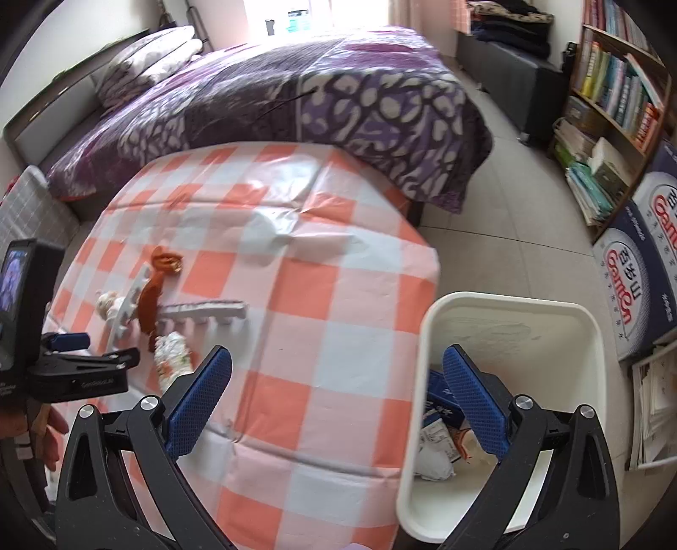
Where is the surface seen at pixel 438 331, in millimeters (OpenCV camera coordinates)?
(106, 58, 259)

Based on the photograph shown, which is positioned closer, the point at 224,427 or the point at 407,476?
the point at 407,476

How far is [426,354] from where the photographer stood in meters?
0.192

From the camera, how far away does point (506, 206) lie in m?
0.618

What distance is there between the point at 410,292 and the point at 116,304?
12.46 inches

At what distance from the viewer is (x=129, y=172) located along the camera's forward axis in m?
0.512

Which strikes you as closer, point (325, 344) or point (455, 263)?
point (325, 344)

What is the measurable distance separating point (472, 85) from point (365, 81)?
153.5 cm

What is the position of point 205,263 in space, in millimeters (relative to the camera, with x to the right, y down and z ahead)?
(-148, -14, 263)

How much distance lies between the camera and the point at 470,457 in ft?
0.912

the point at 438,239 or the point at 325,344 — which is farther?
the point at 438,239

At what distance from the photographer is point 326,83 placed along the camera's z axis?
34.3 centimetres

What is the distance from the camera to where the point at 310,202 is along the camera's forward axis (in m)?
0.298

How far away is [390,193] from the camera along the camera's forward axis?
17.31 inches

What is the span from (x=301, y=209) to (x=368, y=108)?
0.216m

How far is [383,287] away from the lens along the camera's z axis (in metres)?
0.229

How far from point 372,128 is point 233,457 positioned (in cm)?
45.3

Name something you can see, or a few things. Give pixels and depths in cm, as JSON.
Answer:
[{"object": "white bin", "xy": [508, 305], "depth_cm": 20.8}]
